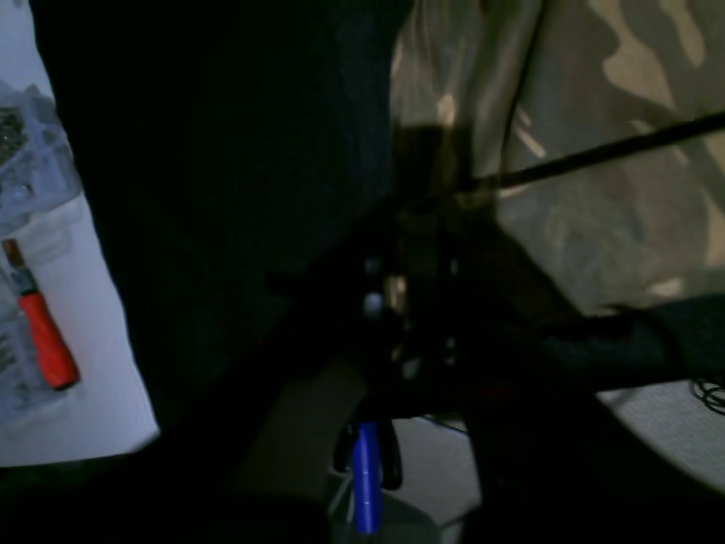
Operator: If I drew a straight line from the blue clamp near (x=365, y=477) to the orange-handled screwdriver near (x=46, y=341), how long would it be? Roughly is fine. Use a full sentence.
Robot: The orange-handled screwdriver near (x=46, y=341) lies at a distance from the blue clamp near (x=365, y=477) of about 30 cm.
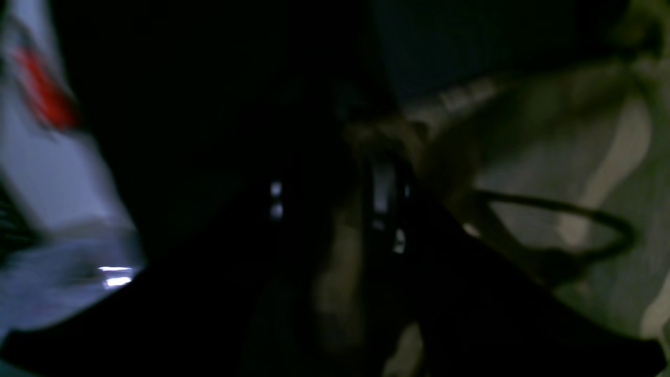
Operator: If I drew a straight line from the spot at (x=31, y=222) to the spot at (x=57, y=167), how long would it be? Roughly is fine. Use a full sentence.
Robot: The spot at (x=57, y=167) lies at a distance from the spot at (x=31, y=222) of about 9 cm.
